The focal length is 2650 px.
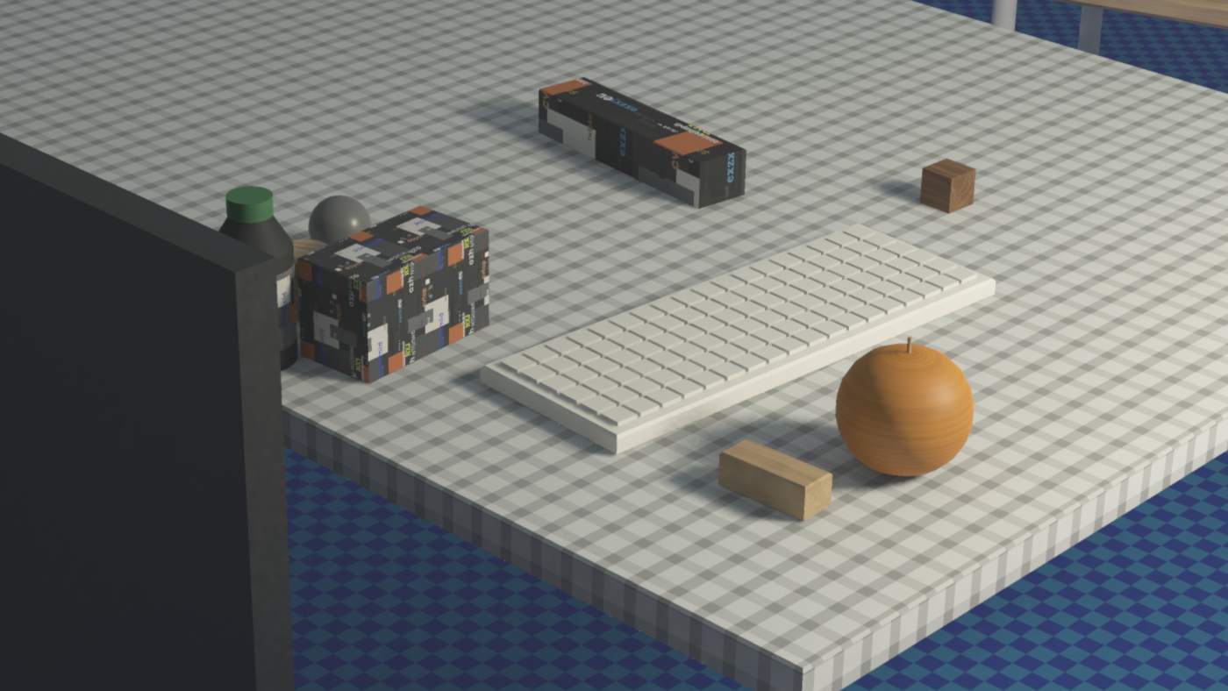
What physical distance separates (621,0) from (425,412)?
0.825 m

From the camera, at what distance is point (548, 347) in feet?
5.672

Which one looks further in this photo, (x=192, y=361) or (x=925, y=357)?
(x=925, y=357)

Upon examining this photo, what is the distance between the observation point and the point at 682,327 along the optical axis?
1.757 m

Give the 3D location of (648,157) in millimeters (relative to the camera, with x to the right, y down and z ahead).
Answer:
(26, -143, 2010)

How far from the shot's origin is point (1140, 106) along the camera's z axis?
218.9cm

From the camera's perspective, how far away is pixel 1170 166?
2.072m

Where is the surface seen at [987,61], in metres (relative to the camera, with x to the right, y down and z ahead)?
(0.321, -0.244, 2.280)

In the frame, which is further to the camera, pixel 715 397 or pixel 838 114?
pixel 838 114

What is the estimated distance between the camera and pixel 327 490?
2917 millimetres

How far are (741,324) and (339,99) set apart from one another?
1.798 ft

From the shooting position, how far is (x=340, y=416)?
5.487 feet

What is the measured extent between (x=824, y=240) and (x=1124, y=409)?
0.936 feet

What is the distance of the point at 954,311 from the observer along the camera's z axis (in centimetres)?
182.6

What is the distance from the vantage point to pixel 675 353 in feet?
5.657

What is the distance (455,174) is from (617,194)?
0.420 feet

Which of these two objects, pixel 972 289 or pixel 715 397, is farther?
pixel 972 289

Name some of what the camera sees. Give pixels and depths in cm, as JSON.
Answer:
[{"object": "ball", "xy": [338, 219], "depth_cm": 186.2}]
